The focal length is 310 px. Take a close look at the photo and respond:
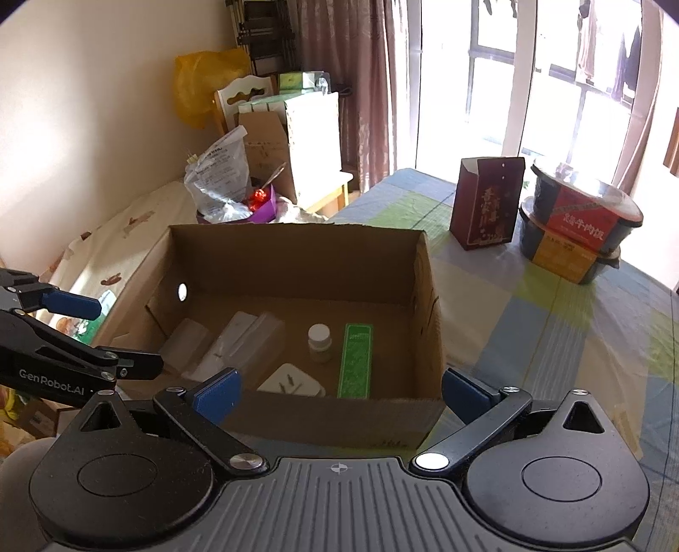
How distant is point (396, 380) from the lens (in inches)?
14.25

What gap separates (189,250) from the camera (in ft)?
1.322

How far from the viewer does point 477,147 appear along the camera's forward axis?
156.6 cm

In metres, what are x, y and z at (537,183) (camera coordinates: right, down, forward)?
(0.311, -0.172, 0.404)

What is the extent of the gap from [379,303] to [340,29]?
1.715 metres

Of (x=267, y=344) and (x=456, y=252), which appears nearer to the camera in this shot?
(x=267, y=344)

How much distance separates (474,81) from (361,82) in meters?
0.630

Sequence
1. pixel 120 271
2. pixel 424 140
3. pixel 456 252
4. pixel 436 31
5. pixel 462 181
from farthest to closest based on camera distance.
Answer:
1. pixel 424 140
2. pixel 436 31
3. pixel 120 271
4. pixel 456 252
5. pixel 462 181

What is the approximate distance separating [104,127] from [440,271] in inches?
59.94

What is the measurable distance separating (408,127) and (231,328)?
162.9 cm

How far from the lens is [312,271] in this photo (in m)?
0.414

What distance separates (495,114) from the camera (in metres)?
1.357

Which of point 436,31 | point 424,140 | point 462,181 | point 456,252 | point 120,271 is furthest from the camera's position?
point 424,140

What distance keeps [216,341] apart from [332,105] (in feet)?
4.016

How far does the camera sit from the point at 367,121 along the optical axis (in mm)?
1444

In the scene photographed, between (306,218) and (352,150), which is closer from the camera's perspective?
(306,218)

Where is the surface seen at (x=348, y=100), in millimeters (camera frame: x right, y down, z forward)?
(55, -1011, 1442)

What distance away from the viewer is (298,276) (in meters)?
0.423

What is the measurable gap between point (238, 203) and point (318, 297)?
0.792 metres

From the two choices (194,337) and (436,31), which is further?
(436,31)

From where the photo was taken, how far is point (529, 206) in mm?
454

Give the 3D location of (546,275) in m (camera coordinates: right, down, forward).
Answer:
(0.363, -0.031, 0.467)

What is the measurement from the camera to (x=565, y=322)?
398 mm
